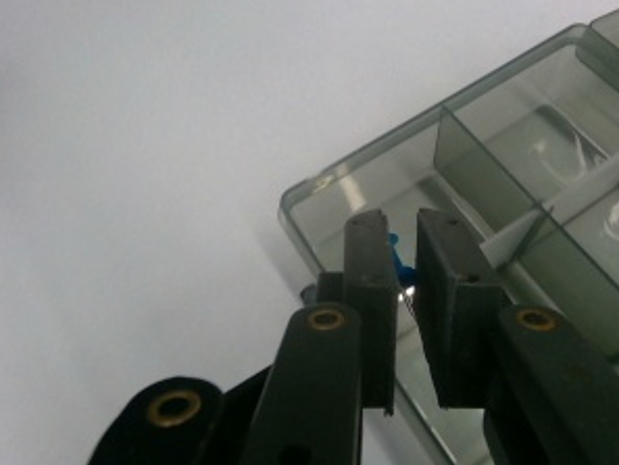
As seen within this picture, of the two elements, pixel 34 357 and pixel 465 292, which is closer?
pixel 465 292

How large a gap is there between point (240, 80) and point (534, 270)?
6.15 inches

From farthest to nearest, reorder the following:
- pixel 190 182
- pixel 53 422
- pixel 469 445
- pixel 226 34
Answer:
pixel 226 34
pixel 190 182
pixel 53 422
pixel 469 445

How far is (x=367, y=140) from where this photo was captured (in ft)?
0.64

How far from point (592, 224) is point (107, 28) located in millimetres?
253

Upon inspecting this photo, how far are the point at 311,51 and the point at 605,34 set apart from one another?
5.10 inches

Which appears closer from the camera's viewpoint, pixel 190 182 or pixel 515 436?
pixel 515 436

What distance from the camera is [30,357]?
0.18 m

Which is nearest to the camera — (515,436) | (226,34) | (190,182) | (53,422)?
(515,436)

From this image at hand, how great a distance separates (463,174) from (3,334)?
183 mm

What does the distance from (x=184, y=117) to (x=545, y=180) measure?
16.1 centimetres

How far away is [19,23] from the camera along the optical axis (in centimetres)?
25.9

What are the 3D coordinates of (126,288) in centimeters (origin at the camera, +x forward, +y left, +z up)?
(18.3, 7.0, -2.2)

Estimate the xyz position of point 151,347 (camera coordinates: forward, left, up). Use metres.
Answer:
(0.172, 0.057, -0.042)

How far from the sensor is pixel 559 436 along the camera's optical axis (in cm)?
4.8

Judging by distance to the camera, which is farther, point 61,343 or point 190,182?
point 190,182

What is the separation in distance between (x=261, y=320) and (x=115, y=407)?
0.188 feet

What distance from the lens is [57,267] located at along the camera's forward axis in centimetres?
19.2

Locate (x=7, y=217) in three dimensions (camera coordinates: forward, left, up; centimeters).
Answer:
(20.6, 12.7, 0.6)

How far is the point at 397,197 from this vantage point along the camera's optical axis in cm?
18.0

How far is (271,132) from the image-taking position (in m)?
0.20

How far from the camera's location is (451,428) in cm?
14.4

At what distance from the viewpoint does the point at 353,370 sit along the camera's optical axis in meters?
0.06
